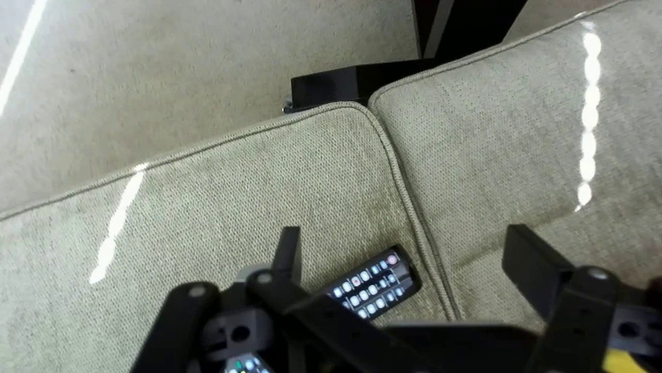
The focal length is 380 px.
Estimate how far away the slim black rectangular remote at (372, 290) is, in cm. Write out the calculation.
True size ~ 4.7 cm
Endpoints: (358, 266), (385, 311)
Apparent size = sqrt((385 - 358)**2 + (311 - 266)**2) = 52 px
Depth = focal length * true size / apparent size = 380 * 4.7 / 52 = 34.3 cm
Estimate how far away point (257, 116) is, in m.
0.885
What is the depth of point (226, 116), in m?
0.891
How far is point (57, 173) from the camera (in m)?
0.896
